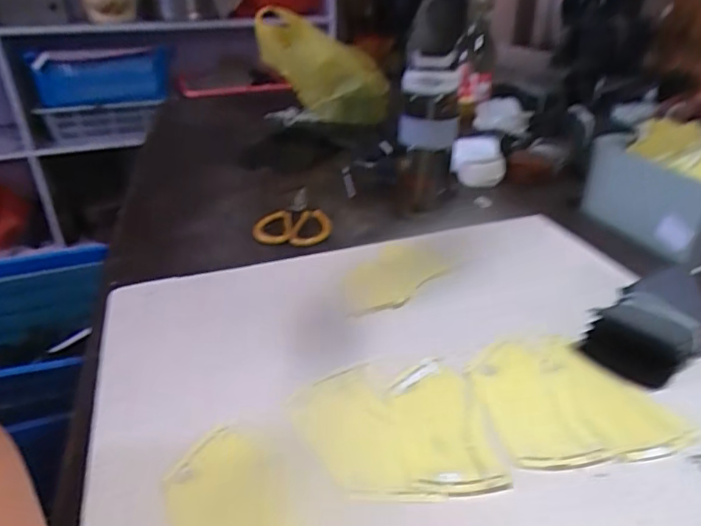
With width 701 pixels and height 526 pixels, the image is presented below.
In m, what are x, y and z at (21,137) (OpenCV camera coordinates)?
(-1.178, -0.450, 1.834)

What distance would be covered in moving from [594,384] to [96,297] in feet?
4.51

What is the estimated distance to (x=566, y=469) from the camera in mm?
376

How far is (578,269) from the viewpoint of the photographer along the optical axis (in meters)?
0.61

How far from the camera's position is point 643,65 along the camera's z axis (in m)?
1.08

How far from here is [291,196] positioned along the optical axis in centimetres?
82.0

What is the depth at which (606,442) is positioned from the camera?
392 millimetres

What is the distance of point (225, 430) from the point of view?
40.9cm

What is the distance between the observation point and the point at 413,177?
725mm

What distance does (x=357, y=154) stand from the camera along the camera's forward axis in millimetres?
968

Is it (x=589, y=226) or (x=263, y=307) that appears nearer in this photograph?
(x=263, y=307)

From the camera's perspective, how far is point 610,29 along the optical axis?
1068 millimetres

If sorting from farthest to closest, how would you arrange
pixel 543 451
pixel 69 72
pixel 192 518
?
pixel 69 72 > pixel 543 451 > pixel 192 518

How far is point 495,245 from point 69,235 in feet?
6.16

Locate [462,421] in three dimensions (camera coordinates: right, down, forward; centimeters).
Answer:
(9.1, 12.8, 41.3)

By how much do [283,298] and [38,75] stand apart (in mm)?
1657

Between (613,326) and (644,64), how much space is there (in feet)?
2.87

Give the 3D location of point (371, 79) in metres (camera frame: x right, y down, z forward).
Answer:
(0.047, -0.415, 1.156)

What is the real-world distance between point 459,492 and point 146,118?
5.926 ft

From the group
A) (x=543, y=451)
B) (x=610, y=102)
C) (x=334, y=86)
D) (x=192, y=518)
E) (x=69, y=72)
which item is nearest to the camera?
(x=192, y=518)

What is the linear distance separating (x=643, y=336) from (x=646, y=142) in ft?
1.27

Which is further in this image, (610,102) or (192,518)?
(610,102)
